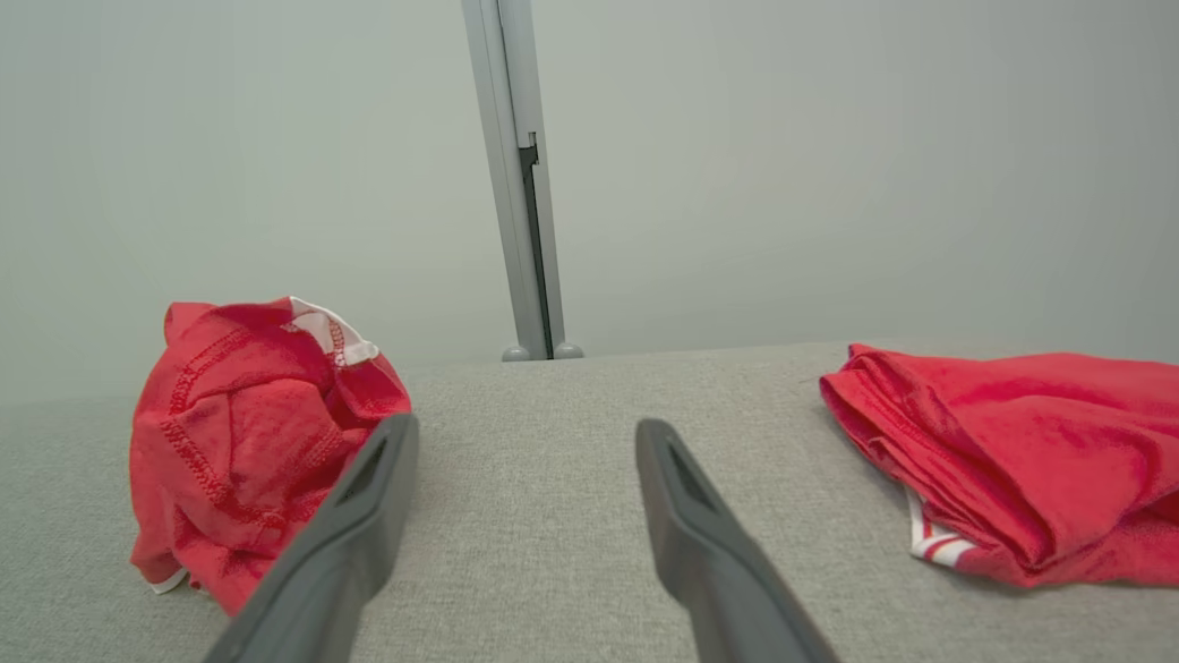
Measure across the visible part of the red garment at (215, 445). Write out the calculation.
True span ≈ 12.8 cm
Edge pixels: (137, 537), (329, 312)
Span in the image = √((329 − 137)² + (537 − 312)²) = 296 px
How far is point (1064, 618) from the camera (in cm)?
19.4
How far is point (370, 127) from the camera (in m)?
0.625
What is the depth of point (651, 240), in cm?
64.8
